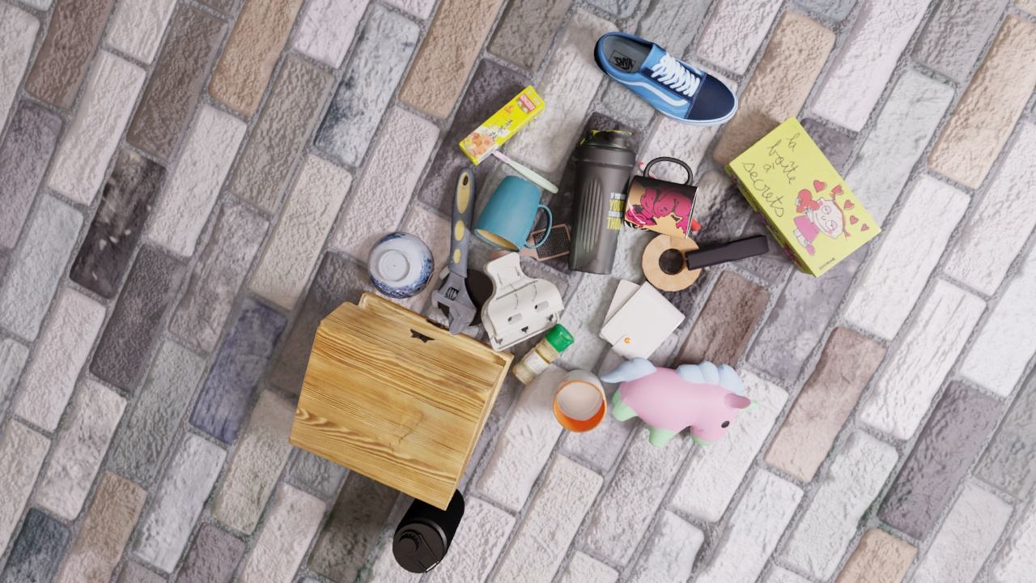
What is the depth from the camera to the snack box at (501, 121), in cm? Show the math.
Opposite edges: (466, 156), (539, 95)
Physical span parallel to the image plane: about 15.1 cm
Apparent span = sqrt((539 - 466)^2 + (156 - 95)^2) = 95 px
Focal length: about 740 px
Depth = focal length * physical span / apparent span = 740 * 15.1 / 95 = 117.6 cm
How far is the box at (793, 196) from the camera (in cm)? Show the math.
Opposite edges: (757, 140), (846, 257)
Physical span parallel to the image plane: about 22.6 cm
Apparent span = sqrt((846 - 757)^2 + (257 - 140)^2) = 147 px
Depth = focal length * physical span / apparent span = 740 * 22.6 / 147 = 113.8 cm
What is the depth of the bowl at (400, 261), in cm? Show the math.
Opposite edges: (367, 265), (434, 265)
Physical span parallel to the image plane: about 11.0 cm
Apparent span = 434 - 367 = 67 px
Depth = focal length * physical span / apparent span = 740 * 11.0 / 67 = 121.5 cm
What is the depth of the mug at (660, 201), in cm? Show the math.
Opposite edges: (670, 157), (655, 232)
Physical span parallel to the image plane: about 11.8 cm
Apparent span = sqrt((670 - 655)^2 + (232 - 157)^2) = 76 px
Depth = focal length * physical span / apparent span = 740 * 11.8 / 76 = 114.9 cm
